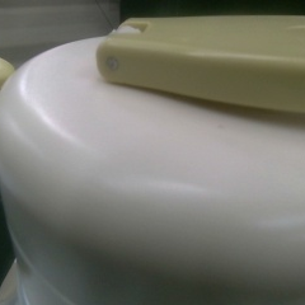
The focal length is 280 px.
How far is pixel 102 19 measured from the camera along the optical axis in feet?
4.607

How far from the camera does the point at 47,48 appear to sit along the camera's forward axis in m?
1.299

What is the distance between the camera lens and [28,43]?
1235mm

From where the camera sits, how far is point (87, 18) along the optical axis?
134.8cm

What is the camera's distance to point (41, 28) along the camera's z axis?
1238 mm

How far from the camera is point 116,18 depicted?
140.8 centimetres
